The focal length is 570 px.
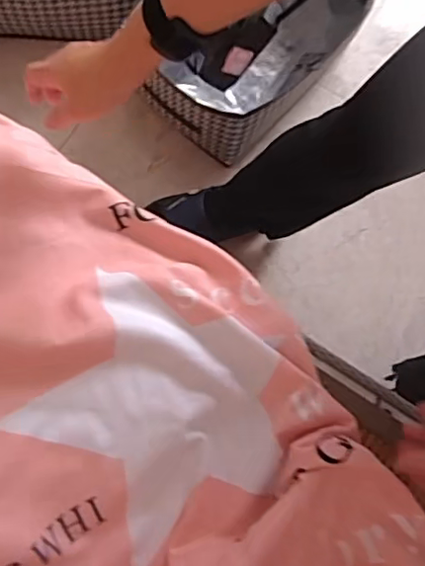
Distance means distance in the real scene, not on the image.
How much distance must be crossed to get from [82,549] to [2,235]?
295 mm

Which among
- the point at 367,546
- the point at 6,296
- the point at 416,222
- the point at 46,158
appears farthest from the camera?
the point at 416,222

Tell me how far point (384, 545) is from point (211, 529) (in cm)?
15.7

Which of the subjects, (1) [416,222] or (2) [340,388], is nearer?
(2) [340,388]

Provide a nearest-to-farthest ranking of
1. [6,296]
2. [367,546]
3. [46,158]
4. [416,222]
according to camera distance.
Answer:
[6,296] → [367,546] → [46,158] → [416,222]

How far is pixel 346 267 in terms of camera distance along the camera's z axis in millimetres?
1147

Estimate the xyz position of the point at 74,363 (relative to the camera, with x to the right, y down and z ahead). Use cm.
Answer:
(-12.4, 7.3, 49.1)

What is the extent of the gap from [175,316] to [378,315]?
0.684 metres

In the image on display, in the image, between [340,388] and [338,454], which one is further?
[340,388]

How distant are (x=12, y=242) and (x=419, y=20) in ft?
3.294

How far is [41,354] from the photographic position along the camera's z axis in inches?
18.62

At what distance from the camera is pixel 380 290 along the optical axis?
3.763 ft

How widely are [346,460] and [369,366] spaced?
605 mm

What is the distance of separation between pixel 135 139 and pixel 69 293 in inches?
25.59

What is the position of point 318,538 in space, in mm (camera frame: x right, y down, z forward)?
(93, 232, 531)

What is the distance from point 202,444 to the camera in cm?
53.7

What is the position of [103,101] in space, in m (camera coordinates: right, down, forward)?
(-0.091, -0.150, 0.460)

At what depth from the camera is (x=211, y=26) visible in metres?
0.394

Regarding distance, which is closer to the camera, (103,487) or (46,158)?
(103,487)

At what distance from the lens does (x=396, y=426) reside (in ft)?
1.918

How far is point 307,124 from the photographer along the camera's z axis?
803 millimetres

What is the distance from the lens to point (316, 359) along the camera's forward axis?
604 millimetres

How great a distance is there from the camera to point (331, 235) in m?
1.154
